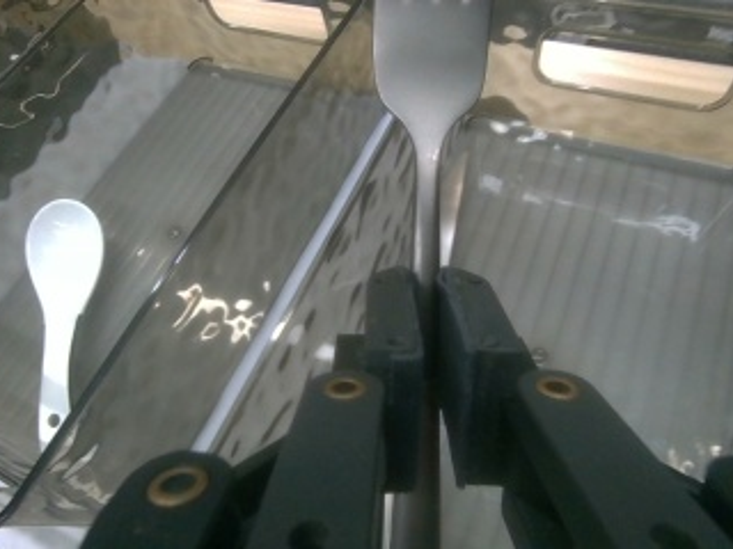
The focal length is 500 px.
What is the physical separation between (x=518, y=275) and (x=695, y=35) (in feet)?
0.398

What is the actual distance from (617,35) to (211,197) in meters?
0.218

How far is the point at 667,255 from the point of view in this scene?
228 millimetres

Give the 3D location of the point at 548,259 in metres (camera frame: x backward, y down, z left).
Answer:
(-0.236, -0.007, -0.087)

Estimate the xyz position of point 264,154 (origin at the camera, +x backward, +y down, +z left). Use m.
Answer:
(-0.199, -0.048, 0.040)

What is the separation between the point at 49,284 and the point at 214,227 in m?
0.128

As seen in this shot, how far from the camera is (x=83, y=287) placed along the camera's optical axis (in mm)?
254

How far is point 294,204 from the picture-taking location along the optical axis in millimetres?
233

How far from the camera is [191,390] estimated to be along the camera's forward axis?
8.03 inches

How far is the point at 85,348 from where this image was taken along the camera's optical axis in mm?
251

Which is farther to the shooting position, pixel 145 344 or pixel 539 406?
pixel 145 344

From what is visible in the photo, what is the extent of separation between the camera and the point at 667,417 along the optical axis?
0.643 feet

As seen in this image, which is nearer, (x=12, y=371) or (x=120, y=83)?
(x=12, y=371)

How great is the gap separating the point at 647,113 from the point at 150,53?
28.9 cm

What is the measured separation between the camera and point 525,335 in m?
0.221

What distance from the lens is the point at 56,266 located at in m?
0.258

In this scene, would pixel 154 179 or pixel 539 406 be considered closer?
pixel 539 406
